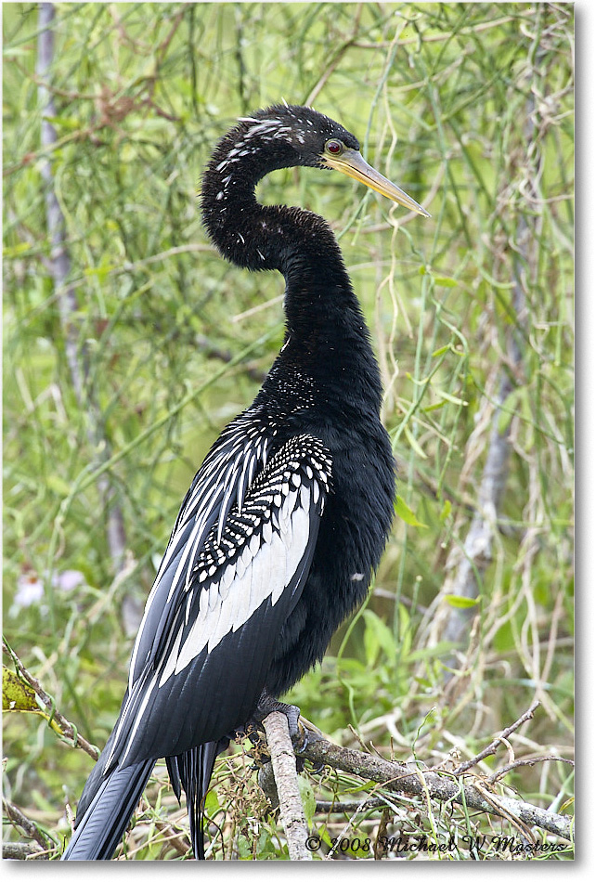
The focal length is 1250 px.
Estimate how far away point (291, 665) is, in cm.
95.9
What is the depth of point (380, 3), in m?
1.232
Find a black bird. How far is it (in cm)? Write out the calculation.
Pixel: (258, 500)
Opposite edges: (197, 851), (342, 127)
Size in the image = √((342 - 197)² + (851 - 127)²) = 738 px
Actual size ≈ 56.3 cm
Distance from the camera = focal length · actual size / size in the image = 1250 · 56.3 / 738 = 95.4 cm
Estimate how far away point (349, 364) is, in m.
0.988
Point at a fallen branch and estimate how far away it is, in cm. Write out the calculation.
Pixel: (434, 784)
Opposite edges: (305, 747), (569, 827)
Size in the image = √((569 - 305)² + (827 - 747)²) = 276 px
Actual size ≈ 20.8 cm
Distance from the camera = focal length · actual size / size in the image = 1250 · 20.8 / 276 = 94.2 cm
